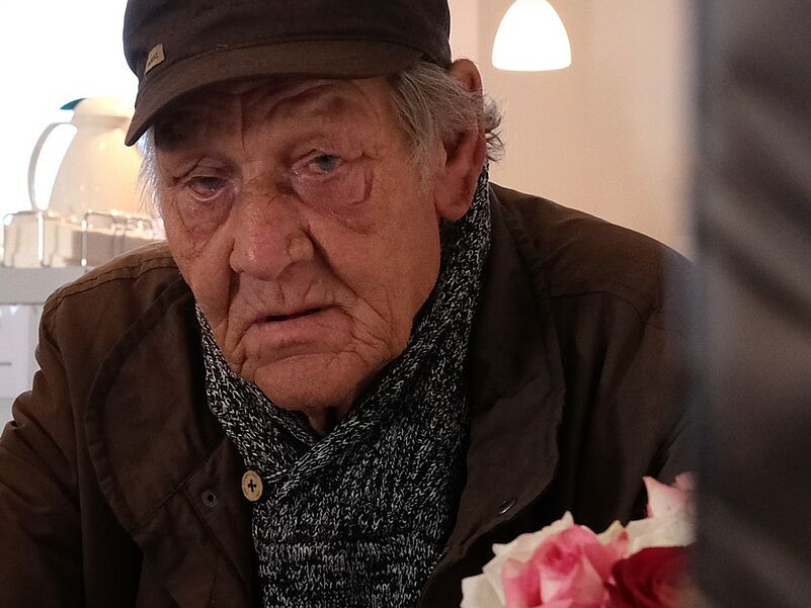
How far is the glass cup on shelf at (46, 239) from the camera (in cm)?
324.6
